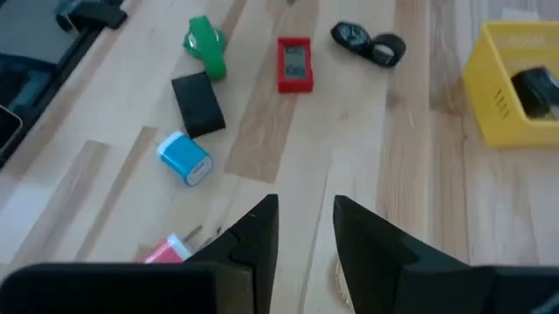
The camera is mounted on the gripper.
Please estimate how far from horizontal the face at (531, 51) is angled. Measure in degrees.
80

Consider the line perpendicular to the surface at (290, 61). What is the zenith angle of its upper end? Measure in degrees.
3

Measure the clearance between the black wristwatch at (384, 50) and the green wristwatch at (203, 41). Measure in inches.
5

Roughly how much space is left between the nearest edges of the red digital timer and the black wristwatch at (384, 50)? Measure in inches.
1

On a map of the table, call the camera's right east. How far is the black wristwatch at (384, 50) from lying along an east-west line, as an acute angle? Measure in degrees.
38

